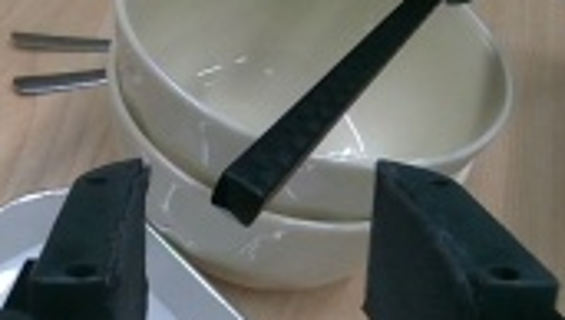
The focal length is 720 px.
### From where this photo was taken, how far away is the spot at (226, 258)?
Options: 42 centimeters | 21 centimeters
21 centimeters

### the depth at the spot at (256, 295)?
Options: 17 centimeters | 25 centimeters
25 centimeters

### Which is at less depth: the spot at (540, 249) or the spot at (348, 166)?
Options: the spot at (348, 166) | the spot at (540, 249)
the spot at (348, 166)

